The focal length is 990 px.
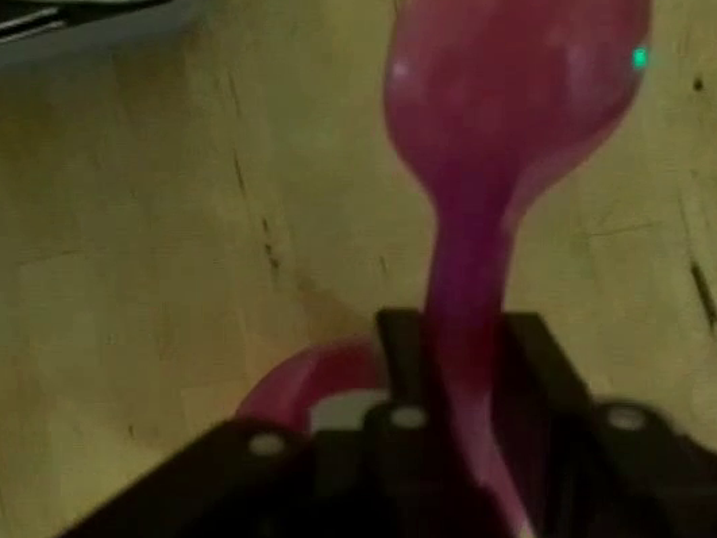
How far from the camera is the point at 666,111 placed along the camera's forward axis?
0.32 metres

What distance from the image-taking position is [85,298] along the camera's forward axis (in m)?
0.32

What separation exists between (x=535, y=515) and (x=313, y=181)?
0.633 ft

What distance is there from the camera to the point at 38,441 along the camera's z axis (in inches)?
12.79

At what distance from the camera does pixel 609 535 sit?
11.4 centimetres

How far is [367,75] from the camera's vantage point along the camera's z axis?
32.1cm

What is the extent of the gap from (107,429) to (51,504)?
0.03 meters

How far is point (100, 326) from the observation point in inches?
12.73

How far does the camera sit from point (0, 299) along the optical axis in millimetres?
322

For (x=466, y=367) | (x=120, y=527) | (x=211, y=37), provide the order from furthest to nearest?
(x=211, y=37), (x=466, y=367), (x=120, y=527)

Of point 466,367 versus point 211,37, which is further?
point 211,37

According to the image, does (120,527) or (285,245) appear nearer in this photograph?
(120,527)

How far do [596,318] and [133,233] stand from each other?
0.502 ft

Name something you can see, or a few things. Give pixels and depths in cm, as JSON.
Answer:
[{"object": "purple spoon", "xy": [524, 0], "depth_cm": 14.8}]

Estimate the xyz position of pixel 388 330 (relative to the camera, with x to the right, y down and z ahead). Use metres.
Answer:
(0.005, 0.010, 0.161)

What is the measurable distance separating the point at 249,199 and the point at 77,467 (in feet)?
0.35

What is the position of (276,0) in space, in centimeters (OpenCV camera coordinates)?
(-2.7, -8.7, 31.9)

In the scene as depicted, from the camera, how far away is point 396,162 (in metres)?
0.32
